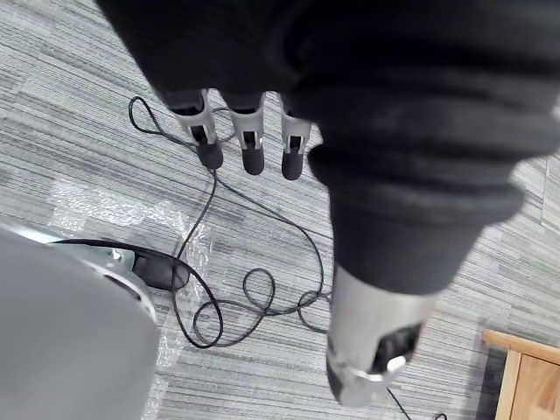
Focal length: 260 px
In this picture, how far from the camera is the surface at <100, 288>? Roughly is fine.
Approx. 7 inches
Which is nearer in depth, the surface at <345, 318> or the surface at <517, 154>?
The surface at <517, 154>
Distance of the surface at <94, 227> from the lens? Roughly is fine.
Approx. 21 inches
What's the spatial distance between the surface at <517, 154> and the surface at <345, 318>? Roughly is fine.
Approx. 2 inches
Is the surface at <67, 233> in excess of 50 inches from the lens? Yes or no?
No
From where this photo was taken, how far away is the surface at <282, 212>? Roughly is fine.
Approx. 26 inches
